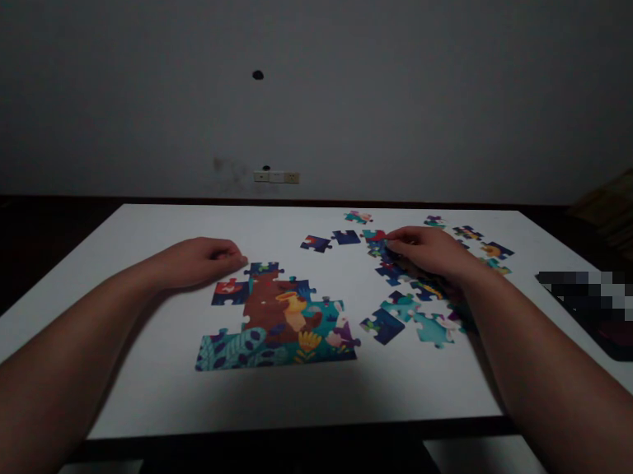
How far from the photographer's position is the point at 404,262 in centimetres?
43.5

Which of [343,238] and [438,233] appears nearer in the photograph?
[438,233]

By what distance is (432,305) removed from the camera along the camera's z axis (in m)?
0.374

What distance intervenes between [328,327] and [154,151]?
131.3cm

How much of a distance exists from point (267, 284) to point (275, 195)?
4.181 ft

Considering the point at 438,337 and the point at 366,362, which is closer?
the point at 366,362

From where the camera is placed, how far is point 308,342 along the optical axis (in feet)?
1.038

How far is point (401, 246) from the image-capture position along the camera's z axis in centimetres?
38.9

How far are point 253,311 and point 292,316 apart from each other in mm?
53

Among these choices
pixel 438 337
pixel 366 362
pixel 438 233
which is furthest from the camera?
pixel 438 233

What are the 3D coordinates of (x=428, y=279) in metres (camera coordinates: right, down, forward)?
(0.178, 0.088, 0.414)

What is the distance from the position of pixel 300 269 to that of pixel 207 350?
18.0 cm

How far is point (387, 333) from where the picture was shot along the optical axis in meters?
0.335

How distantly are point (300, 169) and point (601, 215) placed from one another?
1.961 m

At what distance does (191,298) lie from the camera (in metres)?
0.355

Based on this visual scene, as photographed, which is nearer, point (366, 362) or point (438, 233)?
point (366, 362)

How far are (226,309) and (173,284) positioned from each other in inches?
3.16

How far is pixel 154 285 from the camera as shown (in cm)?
30.6

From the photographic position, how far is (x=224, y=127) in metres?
1.140

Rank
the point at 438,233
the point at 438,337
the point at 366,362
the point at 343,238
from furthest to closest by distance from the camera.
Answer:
the point at 343,238
the point at 438,233
the point at 438,337
the point at 366,362

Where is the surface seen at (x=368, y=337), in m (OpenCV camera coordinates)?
(0.064, 0.164, 0.329)

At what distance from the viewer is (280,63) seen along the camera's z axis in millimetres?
941

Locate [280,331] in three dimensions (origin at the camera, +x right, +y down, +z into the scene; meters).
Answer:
(-0.045, 0.154, 0.325)
